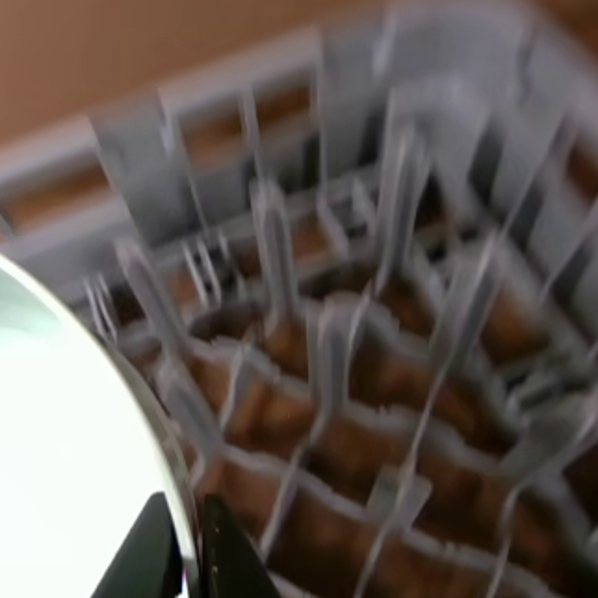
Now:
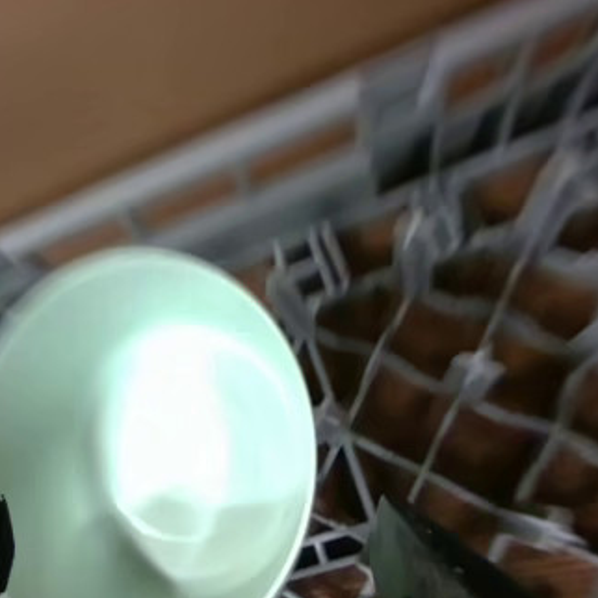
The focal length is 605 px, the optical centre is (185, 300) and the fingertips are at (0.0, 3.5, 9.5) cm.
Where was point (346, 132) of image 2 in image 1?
[94, 176]
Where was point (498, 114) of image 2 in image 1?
[252, 170]
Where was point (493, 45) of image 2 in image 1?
[210, 100]
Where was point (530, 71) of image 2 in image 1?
[260, 130]
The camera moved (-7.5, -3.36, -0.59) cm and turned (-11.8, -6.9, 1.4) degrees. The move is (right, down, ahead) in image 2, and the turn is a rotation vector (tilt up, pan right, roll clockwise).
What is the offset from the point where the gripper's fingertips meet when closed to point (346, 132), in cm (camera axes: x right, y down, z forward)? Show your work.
Same point in image 1: (94, 176)
Lens distortion: small
Corrected for the turn = (94, 176) rotated by (11.8, 6.9, -1.4) degrees = (159, 42)
Parallax in x = 159 - 346 = -187 px
Pixels from centre = 159 - 185 = -26 px
Depth = (focal length * move right - pixels from centre * move ahead) / parallax = (605 * (-7.5) - (-26) * (-0.59)) / (-187) = (-4537.5 - 15.34) / (-187) = -4552.84 / (-187) = 24.3 cm
Right of the camera = (x - centre x) * depth / focal length = (346 - 185) * 24.3 / 605 = 6.5 cm
Down from the camera = (y - centre y) * depth / focal length = (132 - 300) * 24.3 / 605 = -6.7 cm
Offset = (right, down, depth) - fingertips = (6.5, -6.7, 24.3) - (0.0, 3.5, 9.5) = (6.5, -10.2, 14.8) cm
Between the fingers? no
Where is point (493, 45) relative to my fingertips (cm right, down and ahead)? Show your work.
Same point in image 1: (210, 100)
Lens distortion: small
Corrected for the turn = (210, 100) rotated by (11.8, 6.9, -1.4) degrees = (283, -56)
Parallax in x = 283 - 493 = -210 px
Pixels from centre = 283 - 185 = 98 px
Depth = (focal length * move right - pixels from centre * move ahead) / parallax = (605 * (-7.5) - 98 * (-0.59)) / (-210) = (-4537.5 - (-57.82)) / (-210) = -4479.68 / (-210) = 21.3 cm
Right of the camera = (x - centre x) * depth / focal length = (493 - 185) * 21.3 / 605 = 10.8 cm
Down from the camera = (y - centre y) * depth / focal length = (45 - 300) * 21.3 / 605 = -9.0 cm
Offset = (right, down, depth) - fingertips = (10.8, -9.0, 21.3) - (0.0, 3.5, 9.5) = (10.8, -12.5, 11.8) cm
Between the fingers? no
